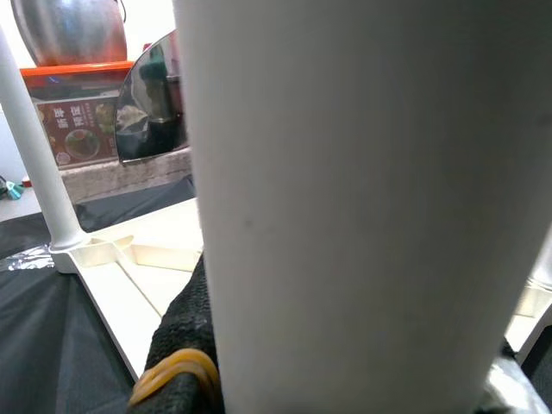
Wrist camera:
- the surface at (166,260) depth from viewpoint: 45 centimeters
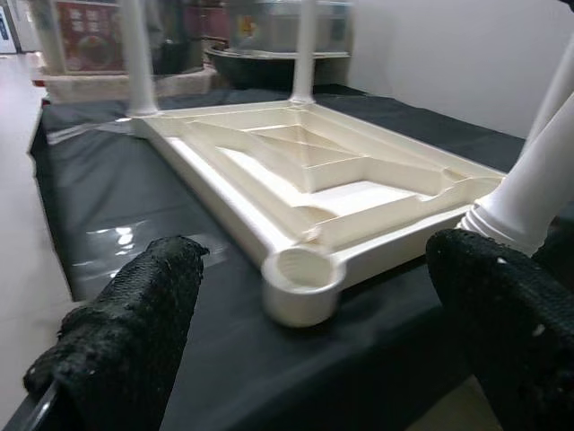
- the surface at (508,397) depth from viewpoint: 7 centimeters
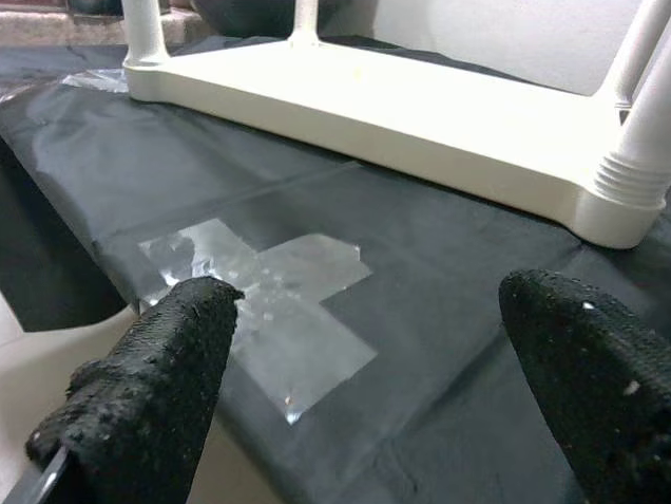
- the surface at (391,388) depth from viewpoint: 19 centimeters
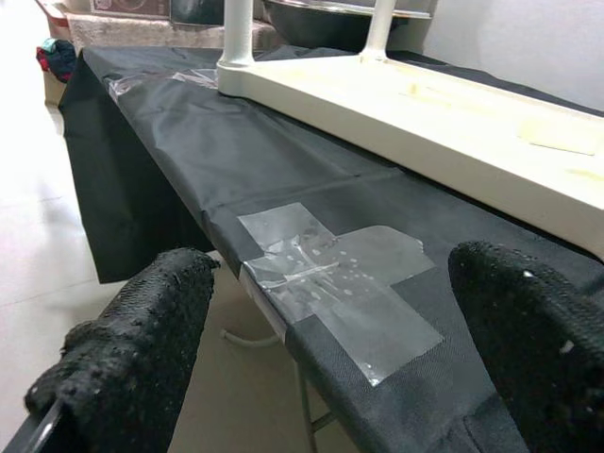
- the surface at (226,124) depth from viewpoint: 45 centimeters
